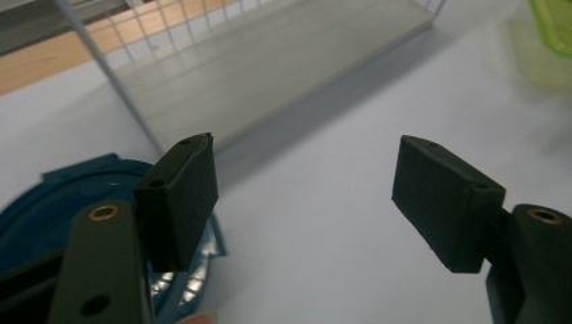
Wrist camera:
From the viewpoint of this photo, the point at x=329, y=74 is 33.9 centimetres away.
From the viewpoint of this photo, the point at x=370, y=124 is 32.1 centimetres away.
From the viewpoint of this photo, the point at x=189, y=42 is 35.4 centimetres away.
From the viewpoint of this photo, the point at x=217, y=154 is 29.5 centimetres away.
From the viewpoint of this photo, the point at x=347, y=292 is 23.5 centimetres away.
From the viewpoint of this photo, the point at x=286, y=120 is 31.9 centimetres away.
